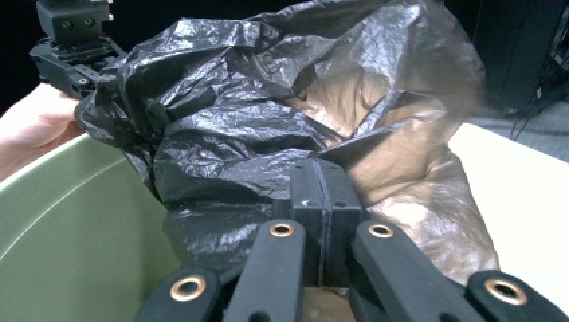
Tell me: point (x=546, y=129) or point (x=278, y=140), which is nearer the camera?
Options: point (x=278, y=140) | point (x=546, y=129)
-> point (x=278, y=140)
Tell me: point (x=422, y=273) or point (x=542, y=149), which is nearer the camera?
Options: point (x=542, y=149) | point (x=422, y=273)
-> point (x=422, y=273)
Tell me: point (x=546, y=36) or point (x=503, y=103), which is nearer the camera?
Options: point (x=546, y=36) | point (x=503, y=103)
-> point (x=546, y=36)
distance camera point (x=380, y=264)
Options: 36 millimeters | 60 millimeters | 165 millimeters | 100 millimeters
-> 60 millimeters
